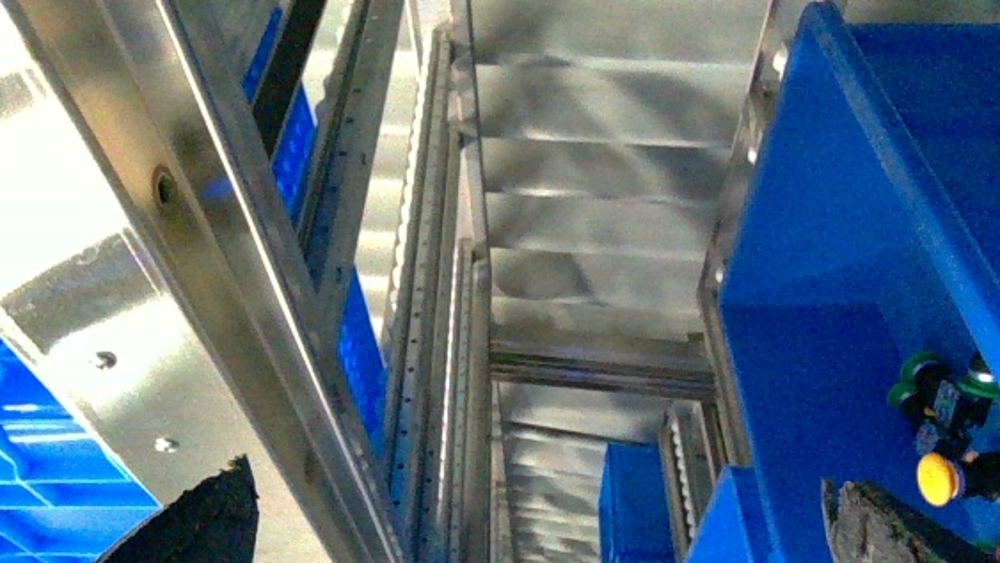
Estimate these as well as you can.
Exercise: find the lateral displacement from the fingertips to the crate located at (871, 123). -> 226 mm to the right, roughly.
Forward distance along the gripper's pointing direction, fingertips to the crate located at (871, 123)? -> Something like 358 mm.
